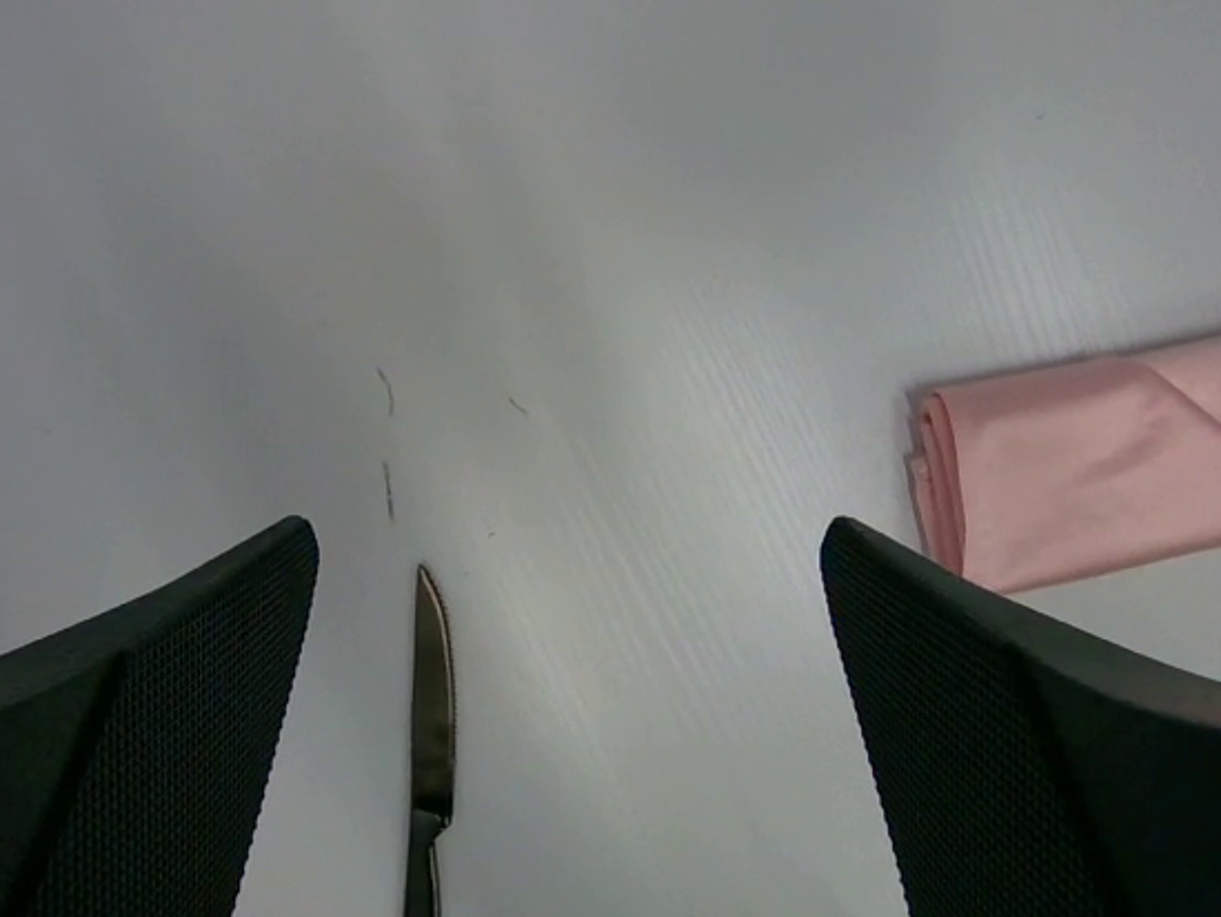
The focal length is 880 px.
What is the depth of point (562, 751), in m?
0.380
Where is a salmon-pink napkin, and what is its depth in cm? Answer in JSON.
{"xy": [1100, 465], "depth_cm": 34.9}
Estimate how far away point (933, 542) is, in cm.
35.5
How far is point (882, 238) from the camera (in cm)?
34.8
